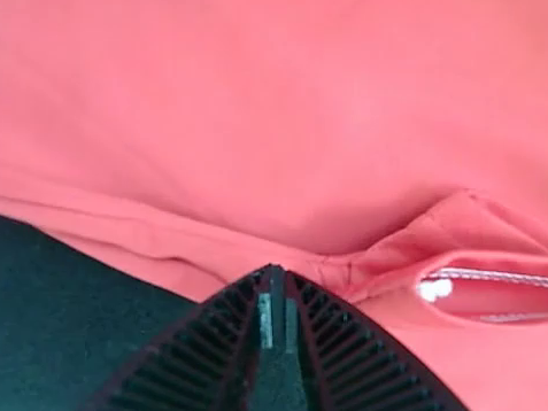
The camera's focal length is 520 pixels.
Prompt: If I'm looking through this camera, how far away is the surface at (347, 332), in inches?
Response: About 4.1 in from the camera.

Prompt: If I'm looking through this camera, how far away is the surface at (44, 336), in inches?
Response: About 7.7 in from the camera.

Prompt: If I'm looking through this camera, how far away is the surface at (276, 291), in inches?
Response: About 4.9 in from the camera.

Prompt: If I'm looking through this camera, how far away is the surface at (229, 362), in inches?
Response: About 3.9 in from the camera.

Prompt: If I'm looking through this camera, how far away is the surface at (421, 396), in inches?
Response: About 3.4 in from the camera.

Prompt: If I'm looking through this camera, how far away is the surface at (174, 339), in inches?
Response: About 4.0 in from the camera.

